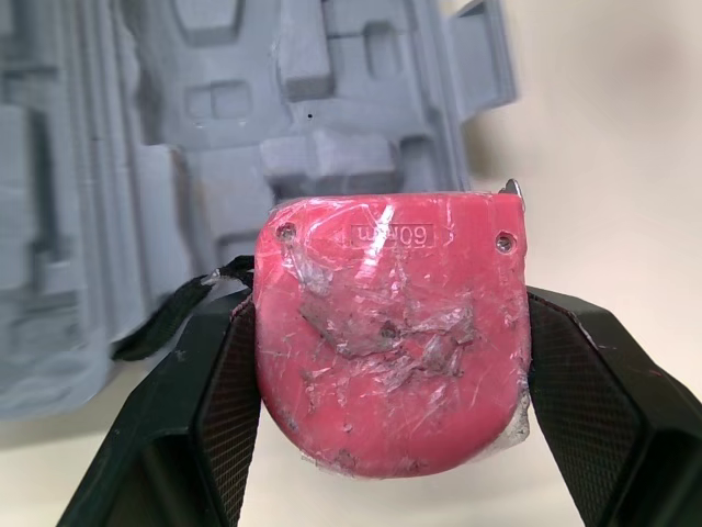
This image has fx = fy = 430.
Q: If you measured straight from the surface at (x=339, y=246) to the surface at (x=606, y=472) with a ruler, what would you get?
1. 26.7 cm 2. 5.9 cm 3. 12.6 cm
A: 2. 5.9 cm
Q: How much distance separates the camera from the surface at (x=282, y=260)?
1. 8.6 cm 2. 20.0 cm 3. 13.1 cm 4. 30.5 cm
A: 1. 8.6 cm
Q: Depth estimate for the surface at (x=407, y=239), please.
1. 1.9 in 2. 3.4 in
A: 2. 3.4 in
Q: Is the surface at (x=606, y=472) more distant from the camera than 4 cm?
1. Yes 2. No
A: 1. Yes
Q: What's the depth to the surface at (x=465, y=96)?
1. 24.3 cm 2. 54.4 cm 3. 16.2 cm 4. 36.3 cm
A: 3. 16.2 cm
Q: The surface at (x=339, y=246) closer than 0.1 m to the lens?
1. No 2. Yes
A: 2. Yes
